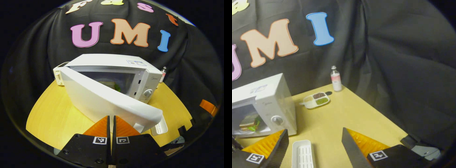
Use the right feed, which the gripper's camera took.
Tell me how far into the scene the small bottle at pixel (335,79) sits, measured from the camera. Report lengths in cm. The camera is 69.2 cm from the small bottle at pixel (335,79).
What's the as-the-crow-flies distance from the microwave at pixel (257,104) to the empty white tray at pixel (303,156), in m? It comes to 0.273 m.
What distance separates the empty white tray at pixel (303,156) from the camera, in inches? Estimated at 10.7 in.
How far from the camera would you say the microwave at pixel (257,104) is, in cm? Roughly 25.9 cm.
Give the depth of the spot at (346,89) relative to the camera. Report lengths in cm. The depth is 75.1 cm.
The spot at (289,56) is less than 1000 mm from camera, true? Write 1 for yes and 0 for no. 1
